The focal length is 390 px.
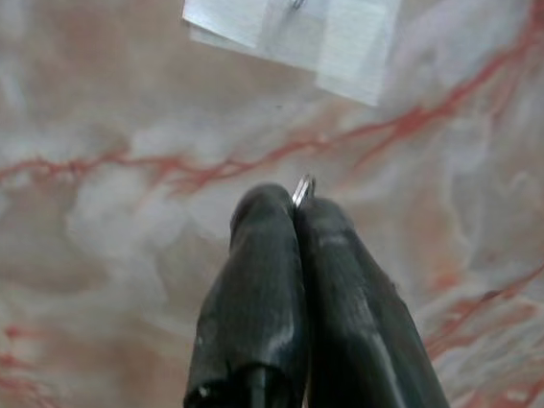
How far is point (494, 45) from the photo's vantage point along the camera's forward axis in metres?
0.20

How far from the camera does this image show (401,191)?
228 mm

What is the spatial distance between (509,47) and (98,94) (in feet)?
0.66

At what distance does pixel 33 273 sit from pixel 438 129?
23.1 centimetres

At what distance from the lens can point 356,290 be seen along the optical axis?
0.201 ft

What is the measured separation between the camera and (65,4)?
0.15m

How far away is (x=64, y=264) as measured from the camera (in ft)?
0.66

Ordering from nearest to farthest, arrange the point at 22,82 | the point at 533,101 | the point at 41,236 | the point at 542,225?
the point at 22,82, the point at 41,236, the point at 533,101, the point at 542,225

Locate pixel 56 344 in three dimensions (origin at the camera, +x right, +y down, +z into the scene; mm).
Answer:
(-126, 82, 220)

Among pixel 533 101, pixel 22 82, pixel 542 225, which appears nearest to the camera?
pixel 22 82

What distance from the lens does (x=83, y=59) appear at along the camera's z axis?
0.16m

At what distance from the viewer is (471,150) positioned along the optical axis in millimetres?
226

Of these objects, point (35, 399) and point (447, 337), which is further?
point (447, 337)

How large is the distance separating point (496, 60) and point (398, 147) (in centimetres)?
6.4

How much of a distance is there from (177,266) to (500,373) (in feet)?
0.97

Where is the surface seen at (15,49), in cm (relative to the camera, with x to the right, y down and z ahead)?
(-10.4, -6.3, 15.4)

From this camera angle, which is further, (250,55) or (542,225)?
(542,225)

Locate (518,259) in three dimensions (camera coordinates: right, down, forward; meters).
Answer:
(0.174, 0.039, 0.276)

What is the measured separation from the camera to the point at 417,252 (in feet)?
0.83

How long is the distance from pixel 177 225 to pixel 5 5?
0.12 meters

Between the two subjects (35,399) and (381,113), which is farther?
(35,399)

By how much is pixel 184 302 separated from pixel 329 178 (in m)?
0.11

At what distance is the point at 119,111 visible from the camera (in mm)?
173
